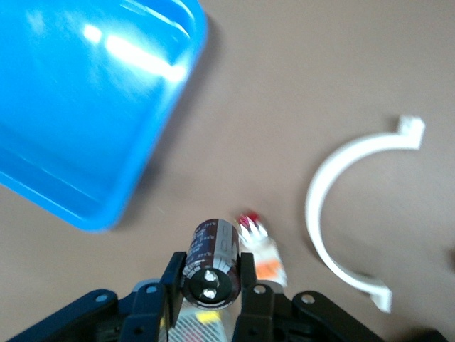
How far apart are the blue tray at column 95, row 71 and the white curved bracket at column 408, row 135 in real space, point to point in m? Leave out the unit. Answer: 0.326
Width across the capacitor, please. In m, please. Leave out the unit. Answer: 0.025
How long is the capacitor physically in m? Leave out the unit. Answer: 0.051
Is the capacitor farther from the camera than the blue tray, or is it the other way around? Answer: blue tray
